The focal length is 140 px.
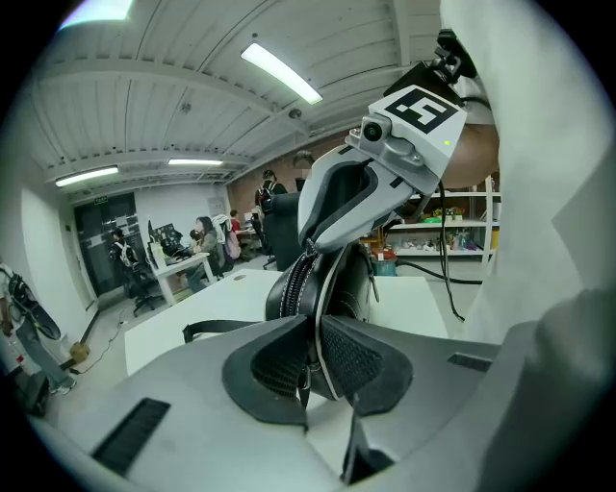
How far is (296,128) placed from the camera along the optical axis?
231.1cm

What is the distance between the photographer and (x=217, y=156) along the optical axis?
109.01 inches

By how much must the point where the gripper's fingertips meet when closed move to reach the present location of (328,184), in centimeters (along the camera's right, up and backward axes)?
(1.0, 11.4, -2.7)

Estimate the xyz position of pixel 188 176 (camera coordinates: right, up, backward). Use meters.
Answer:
(-3.373, 1.944, -3.092)

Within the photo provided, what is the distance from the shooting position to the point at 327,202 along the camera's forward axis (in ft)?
0.445

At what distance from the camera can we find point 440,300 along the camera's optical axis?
1181mm

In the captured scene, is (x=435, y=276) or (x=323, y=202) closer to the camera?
(x=323, y=202)

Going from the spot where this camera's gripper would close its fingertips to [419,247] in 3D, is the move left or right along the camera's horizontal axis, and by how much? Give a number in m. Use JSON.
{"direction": "right", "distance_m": 1.697}

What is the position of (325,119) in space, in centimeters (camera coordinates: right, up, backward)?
(31.1, 255.9, -237.1)

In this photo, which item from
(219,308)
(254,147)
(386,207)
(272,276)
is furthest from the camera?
(254,147)

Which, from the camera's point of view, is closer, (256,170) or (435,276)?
(435,276)

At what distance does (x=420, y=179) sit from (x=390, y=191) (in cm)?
3.4

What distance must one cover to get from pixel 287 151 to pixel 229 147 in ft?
4.353

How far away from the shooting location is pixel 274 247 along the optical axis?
3.464 ft

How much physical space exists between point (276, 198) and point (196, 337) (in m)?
0.966

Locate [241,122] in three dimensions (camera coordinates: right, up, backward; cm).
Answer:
(-123.7, 222.5, -198.8)

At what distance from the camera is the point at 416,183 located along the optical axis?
108 millimetres

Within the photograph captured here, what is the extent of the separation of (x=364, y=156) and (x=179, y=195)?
500.4cm

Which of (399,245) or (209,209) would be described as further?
(209,209)

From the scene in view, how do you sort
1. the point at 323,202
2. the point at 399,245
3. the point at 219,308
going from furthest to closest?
the point at 399,245 > the point at 219,308 > the point at 323,202

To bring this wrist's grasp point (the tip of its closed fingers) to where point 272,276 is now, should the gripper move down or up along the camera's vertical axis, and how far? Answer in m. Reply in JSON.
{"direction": "down", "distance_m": 0.072}

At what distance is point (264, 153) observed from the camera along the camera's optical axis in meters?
3.375

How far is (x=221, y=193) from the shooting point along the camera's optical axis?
430.8 centimetres

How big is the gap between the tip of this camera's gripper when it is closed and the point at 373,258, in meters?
1.572

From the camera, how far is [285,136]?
2.862m

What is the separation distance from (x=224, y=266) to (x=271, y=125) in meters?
2.723

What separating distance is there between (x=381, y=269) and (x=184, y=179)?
16.272ft
